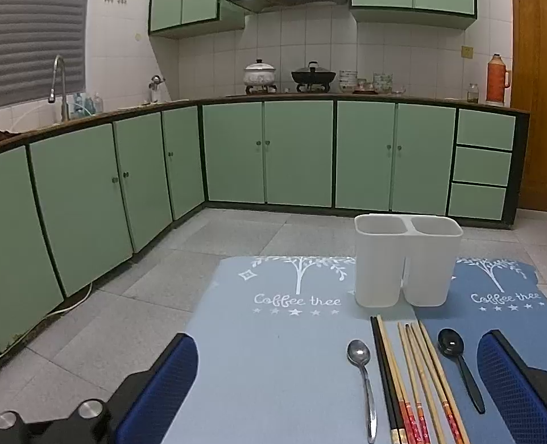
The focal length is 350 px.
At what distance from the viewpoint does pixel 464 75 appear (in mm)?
2094

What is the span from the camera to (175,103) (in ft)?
6.89

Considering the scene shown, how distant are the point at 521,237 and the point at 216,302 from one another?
206.6 centimetres

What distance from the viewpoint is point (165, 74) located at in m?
2.65

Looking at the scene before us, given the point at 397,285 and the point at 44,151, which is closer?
the point at 397,285

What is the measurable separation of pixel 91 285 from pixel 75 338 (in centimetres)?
40.1

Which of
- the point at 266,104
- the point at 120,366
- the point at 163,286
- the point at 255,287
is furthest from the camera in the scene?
the point at 266,104

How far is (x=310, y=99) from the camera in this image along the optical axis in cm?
204.3

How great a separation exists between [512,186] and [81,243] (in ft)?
7.89

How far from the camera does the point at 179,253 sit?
1.87m

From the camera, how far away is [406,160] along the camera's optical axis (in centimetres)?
197.5

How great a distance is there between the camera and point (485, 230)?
191.5 cm

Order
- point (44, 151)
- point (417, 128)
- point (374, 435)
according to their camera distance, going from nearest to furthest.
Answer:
point (374, 435) < point (44, 151) < point (417, 128)

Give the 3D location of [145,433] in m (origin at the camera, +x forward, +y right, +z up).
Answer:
(0.075, -0.036, -0.054)

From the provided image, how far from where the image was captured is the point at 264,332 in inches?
17.91

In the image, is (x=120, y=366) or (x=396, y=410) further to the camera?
(x=120, y=366)

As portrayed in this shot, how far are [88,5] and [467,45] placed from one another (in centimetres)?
264.0

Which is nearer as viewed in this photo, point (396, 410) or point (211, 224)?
point (396, 410)

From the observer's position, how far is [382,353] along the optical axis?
0.39m

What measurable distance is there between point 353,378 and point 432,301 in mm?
193

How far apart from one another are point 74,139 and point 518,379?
5.351ft

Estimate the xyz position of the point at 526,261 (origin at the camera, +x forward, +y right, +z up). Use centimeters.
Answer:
(151.5, 135.3, -20.8)

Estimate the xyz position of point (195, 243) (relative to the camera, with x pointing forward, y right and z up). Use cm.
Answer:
(199.3, -45.4, -11.8)
